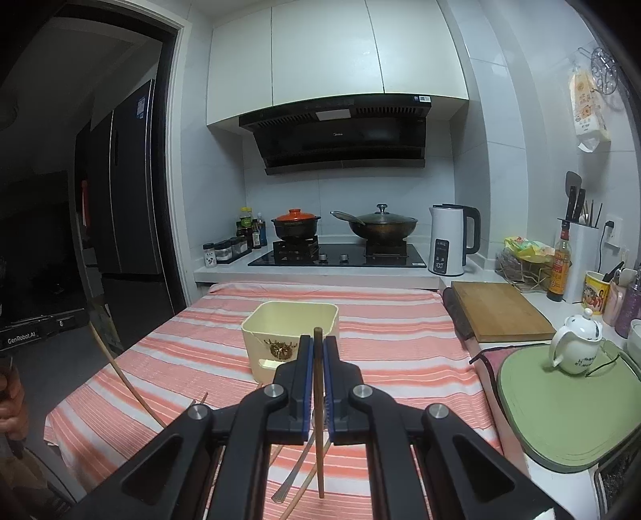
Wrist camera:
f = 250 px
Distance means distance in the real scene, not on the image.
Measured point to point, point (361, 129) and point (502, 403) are 1208 mm apart.
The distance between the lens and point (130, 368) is 453 mm.
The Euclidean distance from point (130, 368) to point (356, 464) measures 554 mm.
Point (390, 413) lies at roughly 62 mm from the camera.
